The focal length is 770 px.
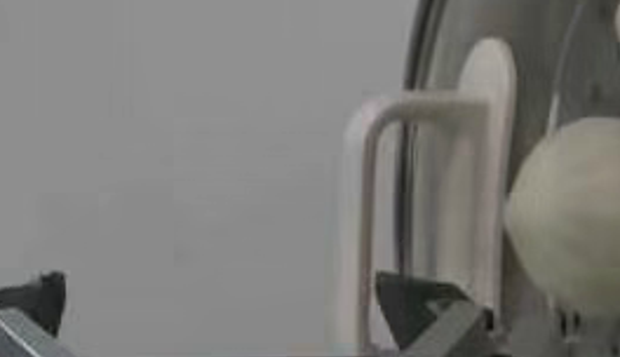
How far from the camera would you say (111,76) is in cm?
52.0

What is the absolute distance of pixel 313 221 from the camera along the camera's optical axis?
1.825 ft

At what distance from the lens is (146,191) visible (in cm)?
53.3

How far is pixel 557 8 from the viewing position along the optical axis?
358 mm

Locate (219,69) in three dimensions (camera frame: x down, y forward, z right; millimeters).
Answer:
(-76, 533, -64)

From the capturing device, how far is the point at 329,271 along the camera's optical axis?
0.562 meters

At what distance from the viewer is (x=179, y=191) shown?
0.537m

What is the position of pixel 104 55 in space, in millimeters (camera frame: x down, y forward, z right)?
(-85, 518, -143)

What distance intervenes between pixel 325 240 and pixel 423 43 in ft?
0.721

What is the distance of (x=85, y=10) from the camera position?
20.14 inches

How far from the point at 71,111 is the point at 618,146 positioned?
1.153 ft

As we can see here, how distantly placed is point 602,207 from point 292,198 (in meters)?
0.280

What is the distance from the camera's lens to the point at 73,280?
53.0cm

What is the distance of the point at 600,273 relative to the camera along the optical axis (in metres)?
0.303

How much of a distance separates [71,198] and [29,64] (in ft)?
0.322

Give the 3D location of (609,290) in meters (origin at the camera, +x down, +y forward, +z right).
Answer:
(0.039, 0.306, 0.106)
